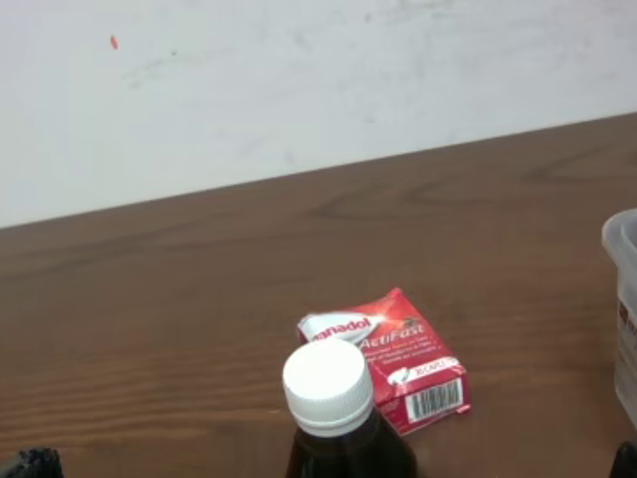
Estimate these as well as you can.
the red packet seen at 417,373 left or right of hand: right
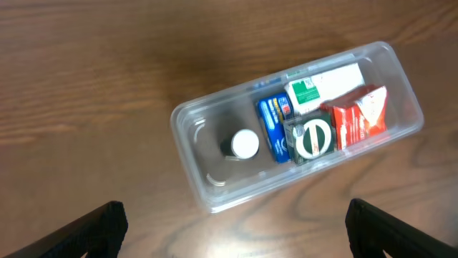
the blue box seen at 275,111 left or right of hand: right
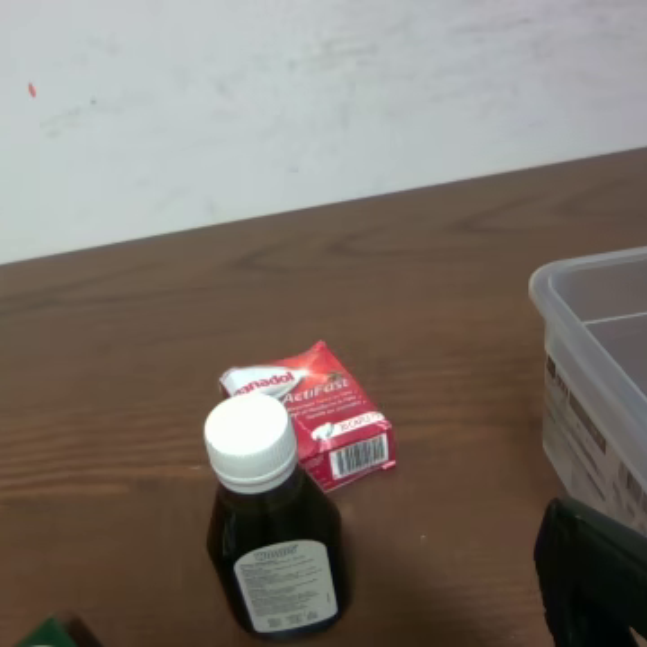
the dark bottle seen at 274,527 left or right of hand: right
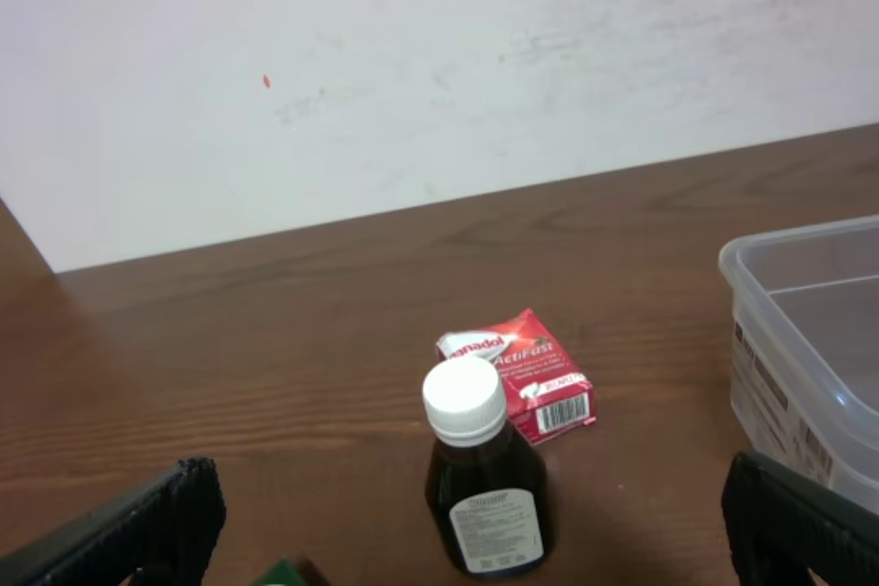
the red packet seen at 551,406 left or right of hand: right
